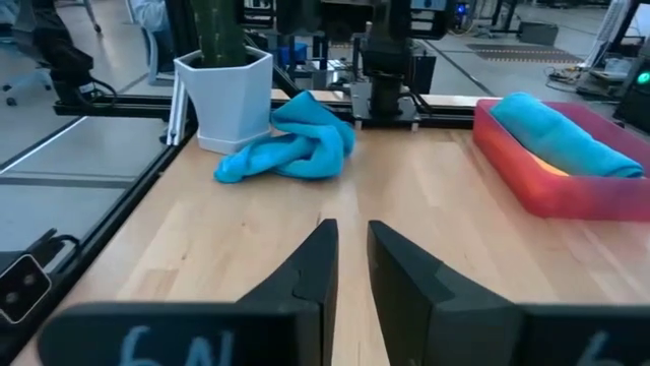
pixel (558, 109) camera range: 562 mm
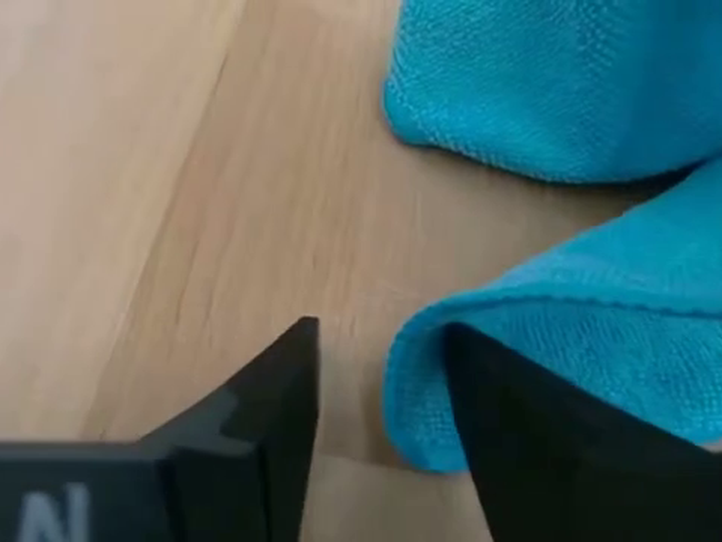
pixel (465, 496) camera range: 102 mm
